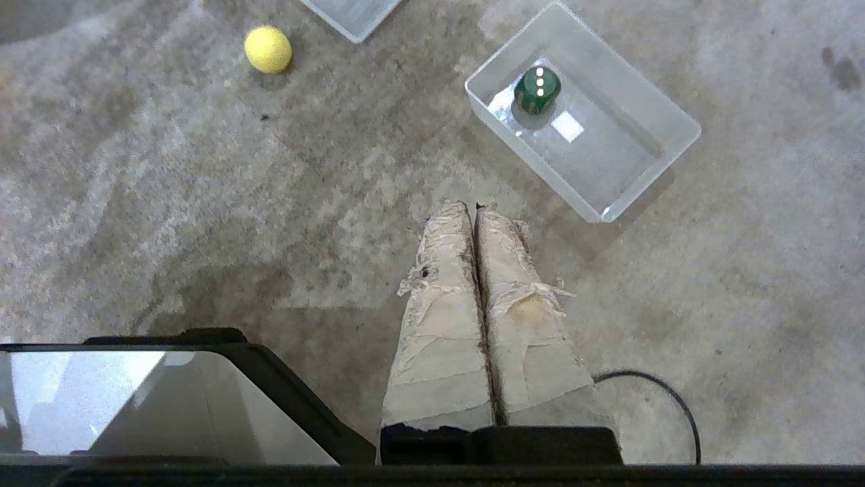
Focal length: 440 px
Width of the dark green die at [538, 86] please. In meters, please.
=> Just about 0.054 m.
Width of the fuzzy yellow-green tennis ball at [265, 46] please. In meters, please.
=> Just about 0.064 m.
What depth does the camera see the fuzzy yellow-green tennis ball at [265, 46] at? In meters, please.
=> 0.629 m.
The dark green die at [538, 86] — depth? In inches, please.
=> About 23.4 in from the camera.
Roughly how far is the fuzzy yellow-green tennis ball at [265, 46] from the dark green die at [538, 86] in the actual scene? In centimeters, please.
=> Approximately 39.6 cm.
